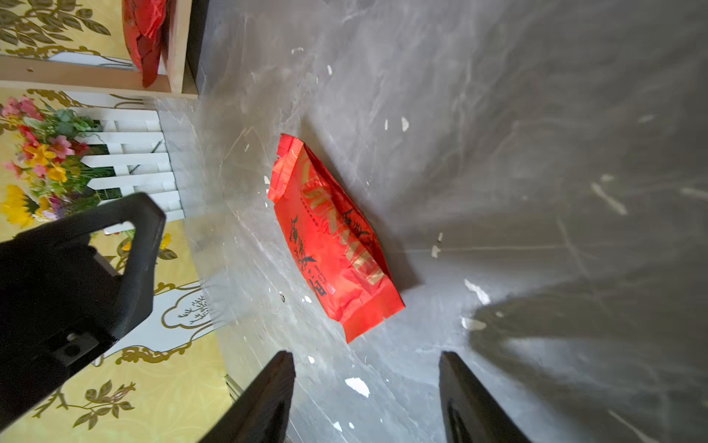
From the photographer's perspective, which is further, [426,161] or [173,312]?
[173,312]

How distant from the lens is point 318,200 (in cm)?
13.1

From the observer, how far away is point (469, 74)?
8.1cm

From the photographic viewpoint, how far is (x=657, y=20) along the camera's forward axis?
53 millimetres

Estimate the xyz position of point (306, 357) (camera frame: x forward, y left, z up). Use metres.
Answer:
(0.226, 0.050, -0.115)

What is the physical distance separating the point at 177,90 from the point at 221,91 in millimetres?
70

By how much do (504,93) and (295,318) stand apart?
0.707 feet

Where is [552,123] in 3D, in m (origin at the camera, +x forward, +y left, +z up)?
(0.069, -0.053, 0.026)

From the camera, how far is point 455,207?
0.09m

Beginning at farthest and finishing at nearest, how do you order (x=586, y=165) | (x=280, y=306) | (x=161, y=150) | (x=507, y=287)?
1. (x=161, y=150)
2. (x=280, y=306)
3. (x=507, y=287)
4. (x=586, y=165)

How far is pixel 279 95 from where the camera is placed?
0.17 m

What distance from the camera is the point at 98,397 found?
21.60 inches

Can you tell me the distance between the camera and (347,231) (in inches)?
4.84

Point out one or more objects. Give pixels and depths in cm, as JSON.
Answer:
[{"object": "tea bag", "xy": [329, 245], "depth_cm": 12.8}]

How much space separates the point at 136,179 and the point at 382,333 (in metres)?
0.56

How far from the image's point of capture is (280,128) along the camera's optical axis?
0.17 m

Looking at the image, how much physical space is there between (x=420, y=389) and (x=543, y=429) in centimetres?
5.4

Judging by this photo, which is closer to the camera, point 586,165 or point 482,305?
point 586,165
